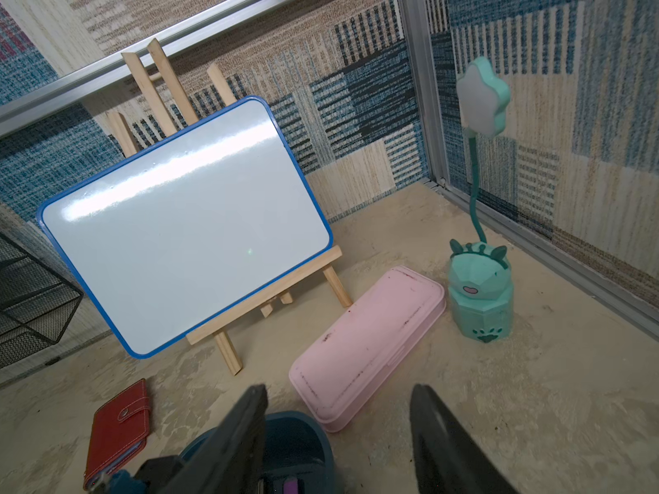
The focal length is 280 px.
<question>How much more depth does the point at (92, 298) have than the point at (630, 208)?</question>
<answer>6.8 centimeters</answer>
<question>Give an estimate of the distance between the point at (195, 257) and the point at (71, 67).</question>
<answer>35.9 centimeters</answer>
<question>distance from camera to the point at (195, 257)?</question>
<answer>36.4 centimeters</answer>
<question>hey which is further back, the point at (98, 64) or the point at (65, 314)</question>
<answer>The point at (65, 314)</answer>
